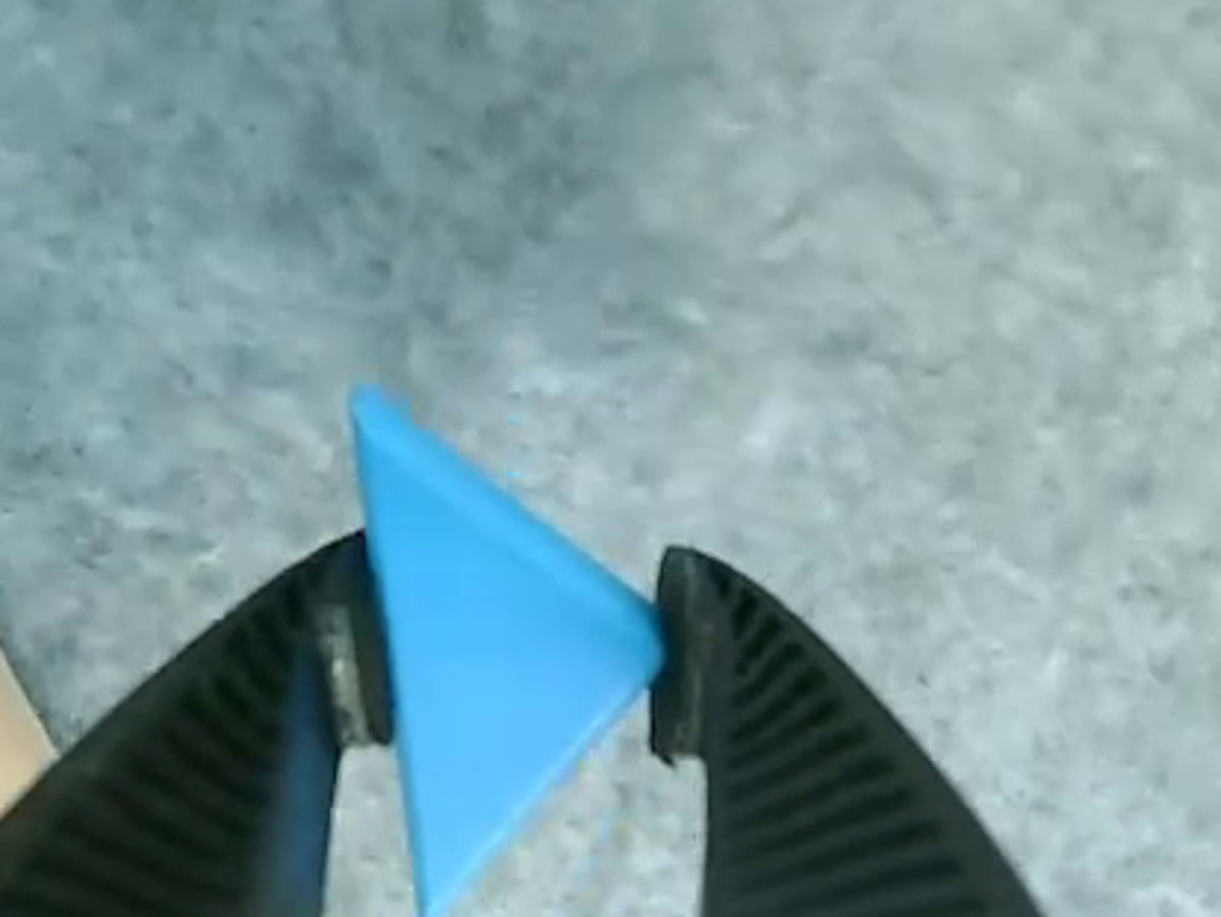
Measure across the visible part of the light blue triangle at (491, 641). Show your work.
True size ≈ 2.3 cm
Edge pixels: (388, 655), (657, 619)
Size in the image = √((657 − 388)² + (655 − 619)²) = 271 px
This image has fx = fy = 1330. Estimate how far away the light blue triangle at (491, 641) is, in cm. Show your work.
Depth = focal length × true size / size in the image = 1330 × 2.3 / 271 = 11.3 cm
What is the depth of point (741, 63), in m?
0.154
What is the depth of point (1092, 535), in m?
0.170
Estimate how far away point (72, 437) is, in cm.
15.1
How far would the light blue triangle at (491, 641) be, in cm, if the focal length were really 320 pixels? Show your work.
Depth = focal length × true size / size in the image = 320 × 2.3 / 271 = 2.7 cm
